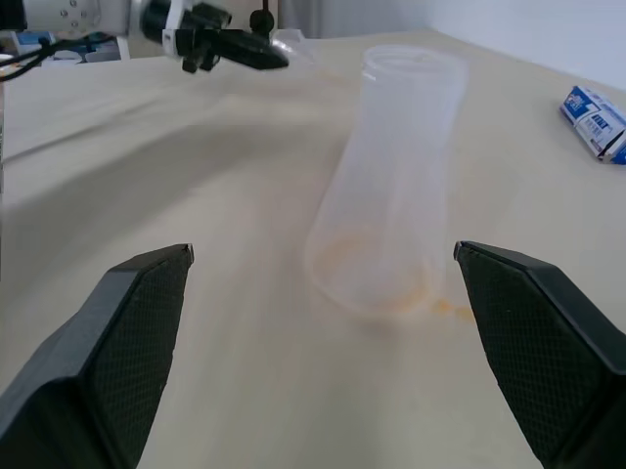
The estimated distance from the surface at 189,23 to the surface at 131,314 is 38 cm.
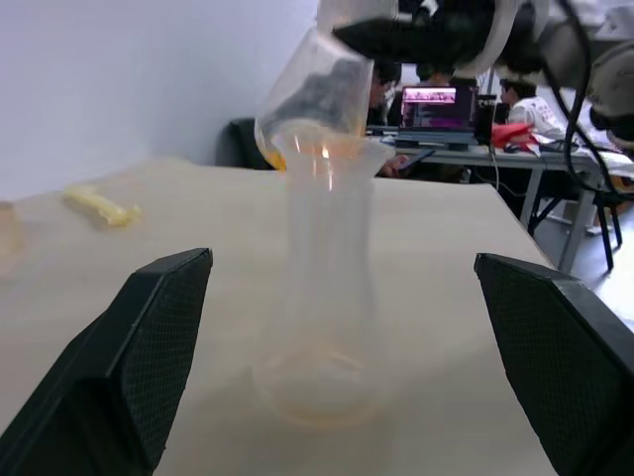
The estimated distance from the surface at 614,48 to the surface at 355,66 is 17 cm.
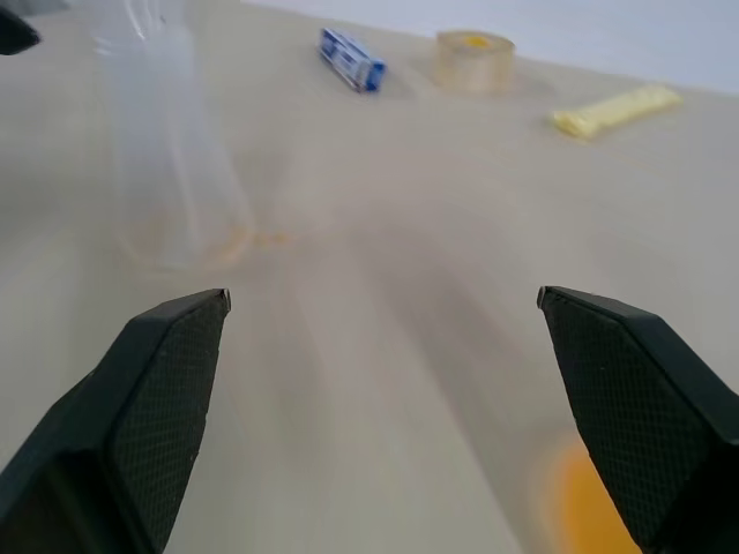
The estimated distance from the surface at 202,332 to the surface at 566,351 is 7 cm.
